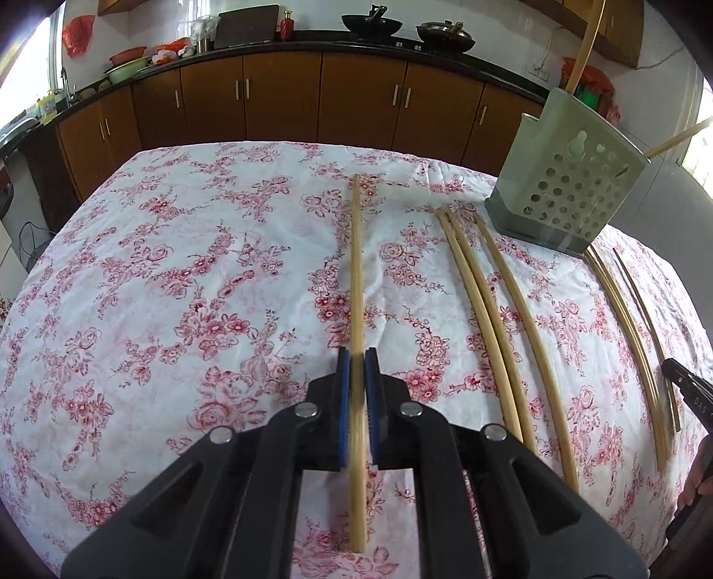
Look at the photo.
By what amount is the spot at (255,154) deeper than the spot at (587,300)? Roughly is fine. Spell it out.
Eight centimetres
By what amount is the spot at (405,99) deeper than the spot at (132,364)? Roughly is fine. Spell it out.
Ninety-three centimetres
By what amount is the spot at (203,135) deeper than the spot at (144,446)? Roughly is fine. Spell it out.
One hundred eight centimetres
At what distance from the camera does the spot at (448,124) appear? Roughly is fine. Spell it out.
One hundred eleven centimetres
